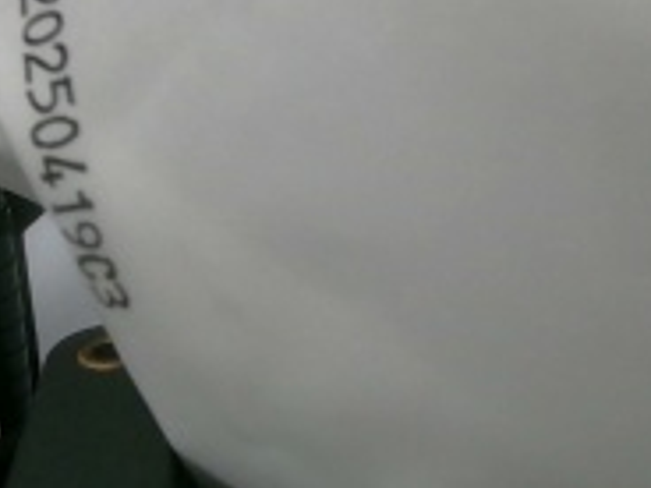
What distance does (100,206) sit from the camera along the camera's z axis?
7.1 centimetres

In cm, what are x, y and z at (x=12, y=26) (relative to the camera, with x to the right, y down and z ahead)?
(-3.0, -2.1, 7.1)

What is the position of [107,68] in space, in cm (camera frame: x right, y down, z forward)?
(-2.0, -1.6, 6.9)

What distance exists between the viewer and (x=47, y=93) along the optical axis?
70mm

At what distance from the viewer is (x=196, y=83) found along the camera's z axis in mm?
65

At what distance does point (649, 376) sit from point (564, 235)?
1.1 cm

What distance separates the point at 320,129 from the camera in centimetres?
6.0

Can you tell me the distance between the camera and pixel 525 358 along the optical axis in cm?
5.7

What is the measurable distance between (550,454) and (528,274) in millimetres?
14

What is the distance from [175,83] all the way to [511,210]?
31 mm

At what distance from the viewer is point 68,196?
0.235ft

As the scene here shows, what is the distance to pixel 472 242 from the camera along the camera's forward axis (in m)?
0.057

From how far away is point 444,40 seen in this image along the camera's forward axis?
55 mm

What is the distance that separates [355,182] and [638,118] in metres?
0.021

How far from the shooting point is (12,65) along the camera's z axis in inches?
2.81

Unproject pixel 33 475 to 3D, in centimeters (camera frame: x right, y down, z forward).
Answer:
(-2.8, 2.2, 7.5)

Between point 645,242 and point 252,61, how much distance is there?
0.033 metres
